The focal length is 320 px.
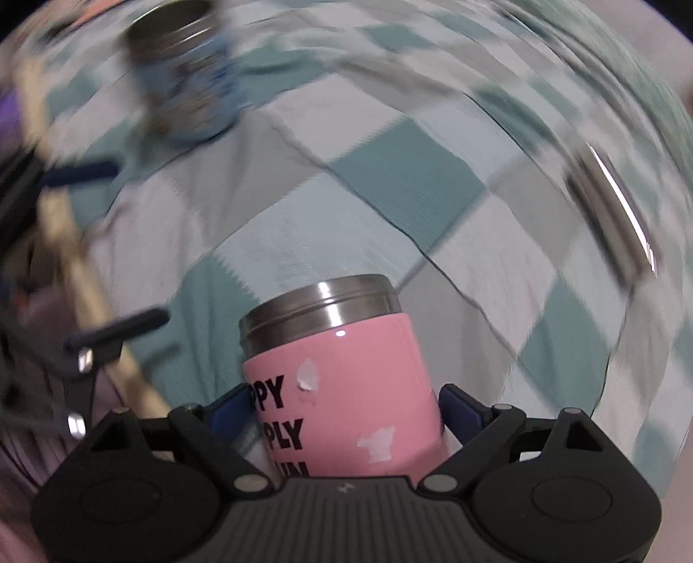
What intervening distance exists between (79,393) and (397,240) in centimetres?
20.0

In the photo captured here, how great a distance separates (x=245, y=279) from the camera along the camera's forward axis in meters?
0.188

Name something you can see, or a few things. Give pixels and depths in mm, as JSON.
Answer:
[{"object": "pink cup", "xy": [347, 381], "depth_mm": 102}]

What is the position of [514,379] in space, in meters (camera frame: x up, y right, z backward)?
(-0.045, 0.113, -0.194)

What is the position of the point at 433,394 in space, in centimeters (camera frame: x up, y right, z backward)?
(-3.2, 3.4, -12.0)

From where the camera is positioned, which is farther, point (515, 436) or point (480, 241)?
point (480, 241)

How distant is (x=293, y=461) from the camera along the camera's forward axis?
0.343 feet

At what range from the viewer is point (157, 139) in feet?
0.669

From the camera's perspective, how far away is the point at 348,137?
0.756 ft

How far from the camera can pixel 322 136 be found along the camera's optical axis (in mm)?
227

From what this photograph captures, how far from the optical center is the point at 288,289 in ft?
0.627

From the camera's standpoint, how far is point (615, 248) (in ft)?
0.795

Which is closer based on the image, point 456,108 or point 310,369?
point 310,369

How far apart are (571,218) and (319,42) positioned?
1.079 feet

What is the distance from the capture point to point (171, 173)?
20.0cm

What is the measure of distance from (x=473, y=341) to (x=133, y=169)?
281 millimetres

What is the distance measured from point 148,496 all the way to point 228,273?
15.8 centimetres

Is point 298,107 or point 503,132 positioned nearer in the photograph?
point 298,107
